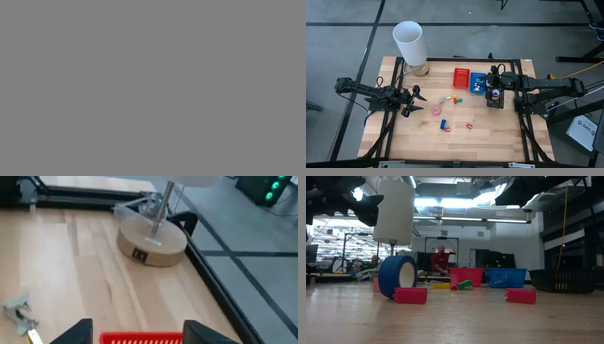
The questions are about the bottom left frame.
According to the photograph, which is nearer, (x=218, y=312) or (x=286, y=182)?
(x=218, y=312)

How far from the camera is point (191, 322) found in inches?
4.07

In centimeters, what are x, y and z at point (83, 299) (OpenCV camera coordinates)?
(-10.3, 6.3, 44.5)

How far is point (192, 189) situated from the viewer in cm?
336.6

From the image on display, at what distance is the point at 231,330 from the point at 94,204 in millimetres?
396

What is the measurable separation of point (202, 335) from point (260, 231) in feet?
10.055

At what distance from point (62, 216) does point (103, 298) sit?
0.247 meters

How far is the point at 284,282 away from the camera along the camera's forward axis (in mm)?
2311

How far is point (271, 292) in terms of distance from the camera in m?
2.157

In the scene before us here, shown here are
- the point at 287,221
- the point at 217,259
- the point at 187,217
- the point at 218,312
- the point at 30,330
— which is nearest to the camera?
the point at 30,330

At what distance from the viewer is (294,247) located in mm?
2858

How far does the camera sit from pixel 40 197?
24.41 inches

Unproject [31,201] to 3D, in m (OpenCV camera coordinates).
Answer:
(-0.245, -0.122, 0.588)

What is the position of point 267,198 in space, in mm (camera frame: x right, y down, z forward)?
(1302, -685, 3487)

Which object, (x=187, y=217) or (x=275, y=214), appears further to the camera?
(x=275, y=214)

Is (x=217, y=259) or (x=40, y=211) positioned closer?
(x=40, y=211)

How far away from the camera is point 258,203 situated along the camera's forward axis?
3.525 m

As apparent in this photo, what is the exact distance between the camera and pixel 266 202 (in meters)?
3.515

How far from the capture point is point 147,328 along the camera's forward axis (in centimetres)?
43.6

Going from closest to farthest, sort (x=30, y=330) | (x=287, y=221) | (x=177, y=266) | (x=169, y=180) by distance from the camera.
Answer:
(x=30, y=330), (x=169, y=180), (x=177, y=266), (x=287, y=221)

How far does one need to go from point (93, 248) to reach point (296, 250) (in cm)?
265.8

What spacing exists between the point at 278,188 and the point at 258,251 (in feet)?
3.995

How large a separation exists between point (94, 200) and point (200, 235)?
6.493ft
